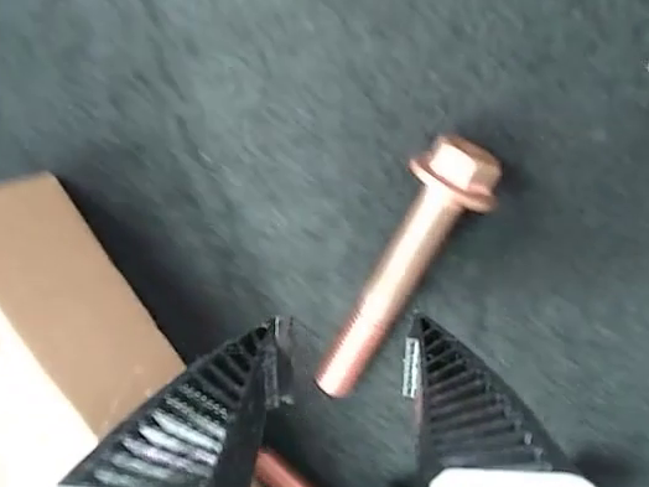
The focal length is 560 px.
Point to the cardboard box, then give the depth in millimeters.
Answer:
(36, 299), 144 millimeters

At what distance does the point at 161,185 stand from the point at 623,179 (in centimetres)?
11.2

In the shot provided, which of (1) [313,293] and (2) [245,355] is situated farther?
(1) [313,293]

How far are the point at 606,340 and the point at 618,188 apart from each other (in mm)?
40

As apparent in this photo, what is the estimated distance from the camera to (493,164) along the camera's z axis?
12.3 centimetres

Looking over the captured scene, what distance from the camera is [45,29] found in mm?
141

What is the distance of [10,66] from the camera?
0.15 m

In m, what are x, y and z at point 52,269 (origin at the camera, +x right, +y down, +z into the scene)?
(-0.072, 0.007, 0.152)

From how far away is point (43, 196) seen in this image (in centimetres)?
15.9

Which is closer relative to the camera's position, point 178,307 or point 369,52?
point 369,52

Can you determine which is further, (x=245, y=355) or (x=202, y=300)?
(x=202, y=300)

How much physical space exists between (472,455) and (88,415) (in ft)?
0.32

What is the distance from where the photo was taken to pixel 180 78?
13.8 centimetres

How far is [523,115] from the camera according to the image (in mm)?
122

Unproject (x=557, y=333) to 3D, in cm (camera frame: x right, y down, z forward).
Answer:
(5.8, 2.2, 14.0)

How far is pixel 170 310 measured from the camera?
6.63 inches

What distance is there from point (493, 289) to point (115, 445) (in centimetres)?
9.2

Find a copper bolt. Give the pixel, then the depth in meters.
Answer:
(414,263), 0.136 meters

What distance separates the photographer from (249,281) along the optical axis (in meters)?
0.16
